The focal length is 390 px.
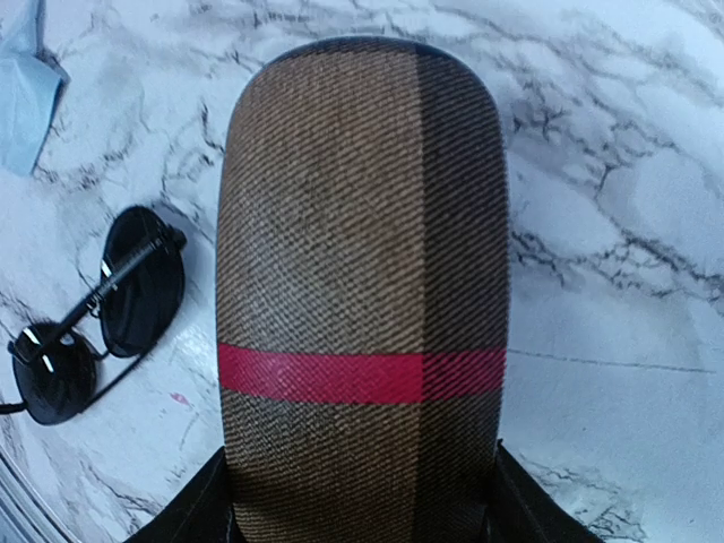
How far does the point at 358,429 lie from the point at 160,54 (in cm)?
18.7

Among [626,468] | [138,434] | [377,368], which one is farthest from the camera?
[138,434]

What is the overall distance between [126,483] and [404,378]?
0.171 meters

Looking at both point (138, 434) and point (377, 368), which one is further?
point (138, 434)

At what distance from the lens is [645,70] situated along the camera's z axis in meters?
0.127

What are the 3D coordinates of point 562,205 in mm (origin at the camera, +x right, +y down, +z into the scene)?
(79, -24, 131)

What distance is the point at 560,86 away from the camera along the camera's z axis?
132mm

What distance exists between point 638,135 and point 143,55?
234mm

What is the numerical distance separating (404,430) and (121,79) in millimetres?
201

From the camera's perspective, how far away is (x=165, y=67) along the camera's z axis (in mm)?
155

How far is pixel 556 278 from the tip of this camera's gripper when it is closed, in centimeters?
9.6

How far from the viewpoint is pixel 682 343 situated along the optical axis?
4.79 inches

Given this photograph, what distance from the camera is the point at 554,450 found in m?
0.128

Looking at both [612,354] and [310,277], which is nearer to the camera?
[310,277]

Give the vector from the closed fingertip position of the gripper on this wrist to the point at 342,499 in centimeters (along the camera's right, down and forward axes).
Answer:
(-0.3, -0.6, -2.6)

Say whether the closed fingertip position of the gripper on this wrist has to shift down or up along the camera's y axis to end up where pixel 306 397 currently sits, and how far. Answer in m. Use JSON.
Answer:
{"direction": "up", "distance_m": 0.028}

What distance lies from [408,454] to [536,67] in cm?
15.0

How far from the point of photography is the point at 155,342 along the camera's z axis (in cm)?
14.1

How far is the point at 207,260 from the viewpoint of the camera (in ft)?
0.485

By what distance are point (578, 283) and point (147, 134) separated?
0.192 metres

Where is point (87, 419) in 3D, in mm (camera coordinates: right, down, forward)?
(-133, 75, 154)

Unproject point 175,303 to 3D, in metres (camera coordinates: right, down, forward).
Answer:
(-0.067, 0.013, 0.137)

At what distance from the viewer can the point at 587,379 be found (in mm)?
127

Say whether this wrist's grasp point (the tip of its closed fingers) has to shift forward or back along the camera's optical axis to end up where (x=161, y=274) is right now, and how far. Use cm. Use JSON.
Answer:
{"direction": "forward", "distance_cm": 3.9}

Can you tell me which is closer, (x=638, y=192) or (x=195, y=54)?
(x=638, y=192)

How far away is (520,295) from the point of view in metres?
0.132

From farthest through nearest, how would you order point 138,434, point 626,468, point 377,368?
point 138,434 > point 626,468 > point 377,368
